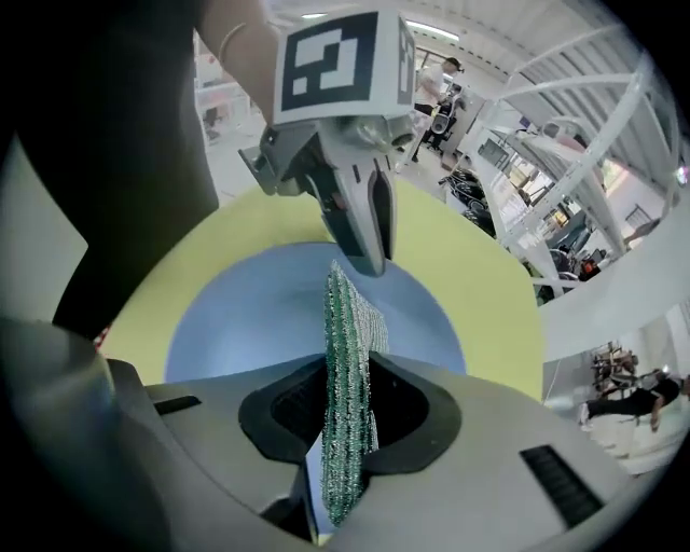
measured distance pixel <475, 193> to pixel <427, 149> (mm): 2322
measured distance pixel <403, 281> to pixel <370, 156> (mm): 119
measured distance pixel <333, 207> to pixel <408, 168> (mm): 2555
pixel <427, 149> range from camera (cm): 283
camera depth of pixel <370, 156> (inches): 5
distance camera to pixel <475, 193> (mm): 1432
